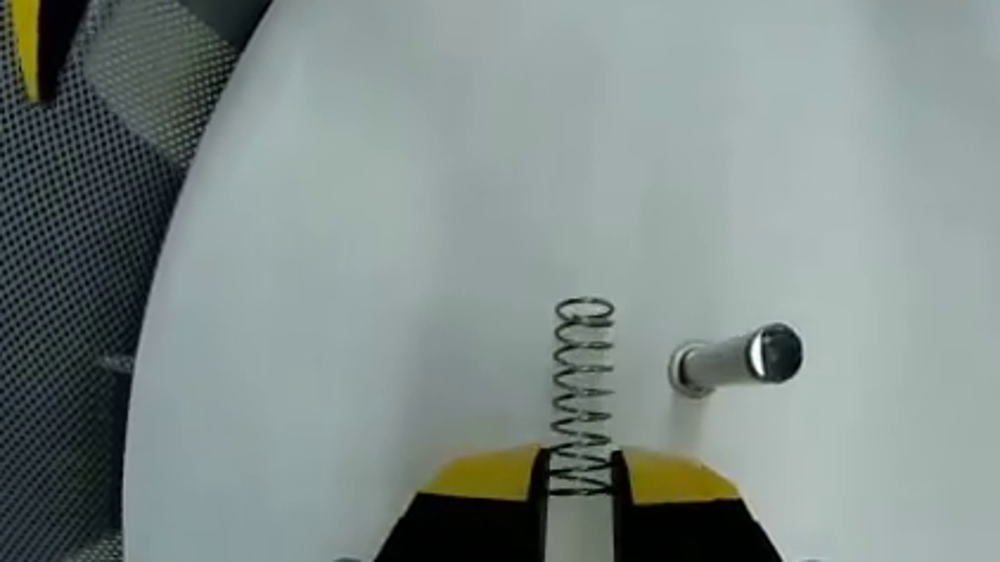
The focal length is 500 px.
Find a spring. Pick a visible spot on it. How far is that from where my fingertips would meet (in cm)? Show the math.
Where the fingertips would meet: pixel (584, 463), depth ≈ 12.5 cm
Spring: pixel (581, 363), depth ≈ 14.5 cm
Ahead = object depth - fingertip depth = 14.5 - 12.5 = 2.0 cm
Right of the fingertips ≈ 0.0 cm
Down from the fingertips ≈ -2.4 cm
Distance = sqrt(ahead^2 + right^2 + down^2) = sqrt(2.0^2 + 0.0^2 + (-2.4)^2) = 3.1 cm
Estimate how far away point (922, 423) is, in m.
0.139
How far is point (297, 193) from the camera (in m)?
0.159
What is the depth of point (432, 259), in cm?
15.3
